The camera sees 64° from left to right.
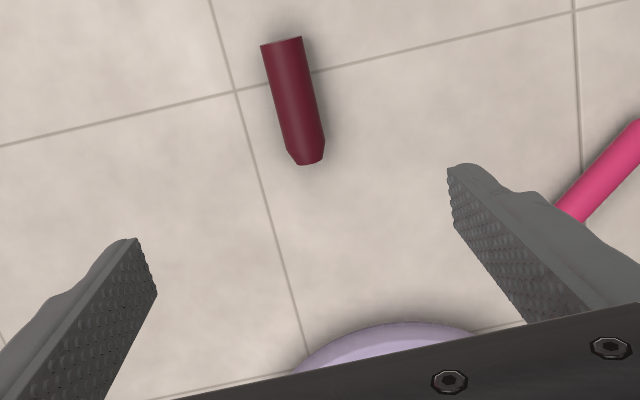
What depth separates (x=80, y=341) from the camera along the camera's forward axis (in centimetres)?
13.1

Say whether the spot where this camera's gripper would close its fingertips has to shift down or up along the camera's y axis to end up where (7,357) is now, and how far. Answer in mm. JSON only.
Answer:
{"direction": "down", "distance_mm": 25}

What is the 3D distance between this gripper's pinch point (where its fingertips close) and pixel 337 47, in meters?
0.30

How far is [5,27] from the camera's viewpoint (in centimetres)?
42.9

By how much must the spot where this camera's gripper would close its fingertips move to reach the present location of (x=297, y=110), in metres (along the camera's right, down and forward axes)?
(-0.011, -0.086, 0.240)

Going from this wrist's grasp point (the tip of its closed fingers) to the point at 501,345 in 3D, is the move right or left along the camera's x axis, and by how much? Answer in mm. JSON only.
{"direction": "right", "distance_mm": 33}

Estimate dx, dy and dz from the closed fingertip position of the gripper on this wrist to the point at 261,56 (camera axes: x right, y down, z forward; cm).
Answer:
(-4.2, -13.5, 25.9)

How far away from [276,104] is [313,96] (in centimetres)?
3.2

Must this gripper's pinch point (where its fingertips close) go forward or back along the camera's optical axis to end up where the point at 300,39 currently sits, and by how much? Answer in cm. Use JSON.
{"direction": "forward", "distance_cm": 23.1}

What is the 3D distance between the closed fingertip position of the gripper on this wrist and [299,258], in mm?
329

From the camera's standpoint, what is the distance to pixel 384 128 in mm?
470

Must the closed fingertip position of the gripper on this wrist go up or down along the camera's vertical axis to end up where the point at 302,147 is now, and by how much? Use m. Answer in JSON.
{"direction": "up", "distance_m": 0.056}

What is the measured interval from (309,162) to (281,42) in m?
0.10

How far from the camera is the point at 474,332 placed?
548mm

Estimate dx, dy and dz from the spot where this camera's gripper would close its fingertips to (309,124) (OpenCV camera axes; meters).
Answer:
(-0.001, -0.075, 0.246)

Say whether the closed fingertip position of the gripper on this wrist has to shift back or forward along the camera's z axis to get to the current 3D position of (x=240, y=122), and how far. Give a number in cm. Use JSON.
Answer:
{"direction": "forward", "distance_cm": 27.8}

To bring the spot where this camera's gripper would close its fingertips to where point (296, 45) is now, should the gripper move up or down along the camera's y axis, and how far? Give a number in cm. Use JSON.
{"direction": "up", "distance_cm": 13.5}

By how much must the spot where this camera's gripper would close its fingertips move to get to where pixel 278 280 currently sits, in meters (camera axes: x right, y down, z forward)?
(-0.034, 0.069, 0.333)

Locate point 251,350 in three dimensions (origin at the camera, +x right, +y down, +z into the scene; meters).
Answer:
(-0.072, 0.159, 0.545)
